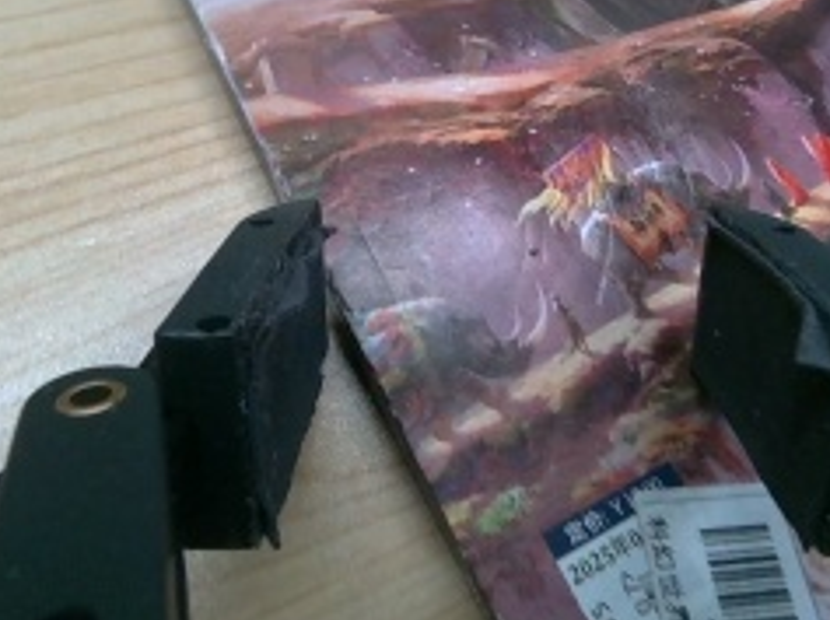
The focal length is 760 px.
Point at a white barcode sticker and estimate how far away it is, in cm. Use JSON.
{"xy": [719, 537], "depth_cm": 8.5}
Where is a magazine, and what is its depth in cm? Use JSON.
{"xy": [593, 15], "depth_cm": 14.3}
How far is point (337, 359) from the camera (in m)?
0.096
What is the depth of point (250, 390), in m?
0.069
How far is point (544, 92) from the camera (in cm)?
12.6
